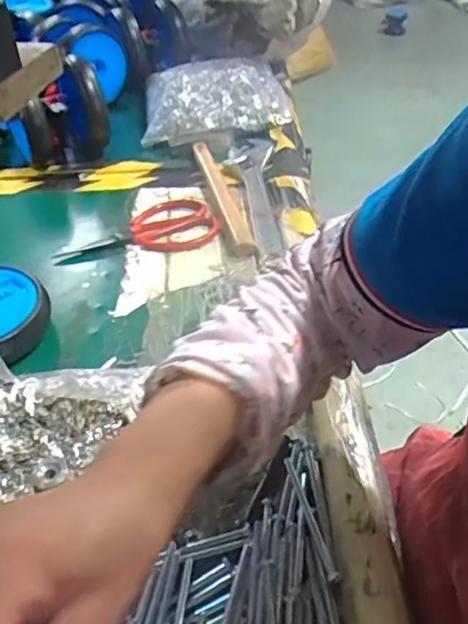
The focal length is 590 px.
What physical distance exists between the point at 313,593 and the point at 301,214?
17.85 inches

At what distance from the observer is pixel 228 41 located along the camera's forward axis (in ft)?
3.422

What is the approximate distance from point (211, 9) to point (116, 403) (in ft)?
2.597

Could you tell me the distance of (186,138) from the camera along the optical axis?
85.8 cm

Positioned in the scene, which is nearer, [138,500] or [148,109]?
[138,500]

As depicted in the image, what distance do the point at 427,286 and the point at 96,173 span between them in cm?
61.7

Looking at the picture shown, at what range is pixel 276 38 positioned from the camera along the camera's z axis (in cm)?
99.3

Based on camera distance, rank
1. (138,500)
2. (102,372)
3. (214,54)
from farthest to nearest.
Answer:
1. (214,54)
2. (102,372)
3. (138,500)

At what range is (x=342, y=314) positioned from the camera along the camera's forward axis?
1.226ft

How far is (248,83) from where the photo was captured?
935mm

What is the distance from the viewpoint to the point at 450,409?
133.0 cm

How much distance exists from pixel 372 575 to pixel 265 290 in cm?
19.5

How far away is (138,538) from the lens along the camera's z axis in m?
0.246

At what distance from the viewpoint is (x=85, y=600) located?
0.735 feet

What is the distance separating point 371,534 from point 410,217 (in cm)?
21.6

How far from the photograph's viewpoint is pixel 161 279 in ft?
2.129

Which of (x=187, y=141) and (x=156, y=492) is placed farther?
(x=187, y=141)

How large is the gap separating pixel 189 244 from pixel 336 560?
40.7 cm

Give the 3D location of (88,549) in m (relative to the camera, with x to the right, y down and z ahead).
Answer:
(-0.054, 0.089, 0.226)

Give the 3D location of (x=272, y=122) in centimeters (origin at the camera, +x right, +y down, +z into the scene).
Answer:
(5.8, -28.8, 88.9)

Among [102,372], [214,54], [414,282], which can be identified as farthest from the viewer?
[214,54]

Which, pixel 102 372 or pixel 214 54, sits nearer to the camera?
pixel 102 372

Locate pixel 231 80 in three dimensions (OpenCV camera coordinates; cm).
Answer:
(-0.4, -36.8, 92.9)
